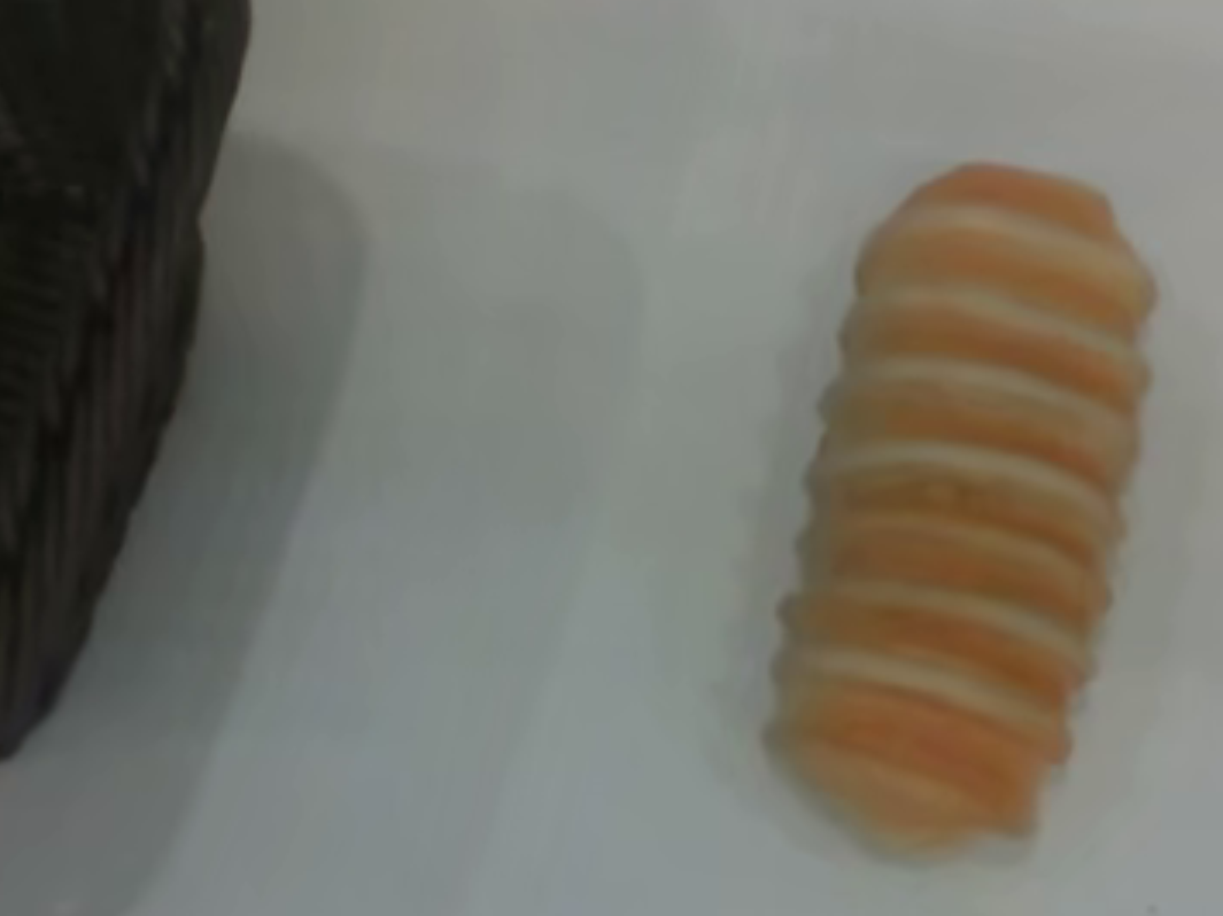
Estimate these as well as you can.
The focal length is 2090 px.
I'm about to grab the bread at <962, 504>. How wide is it, in inches? Number only.

2.5

Work out how long the bread at <962, 504> is. (in inches) Number only.

5.8

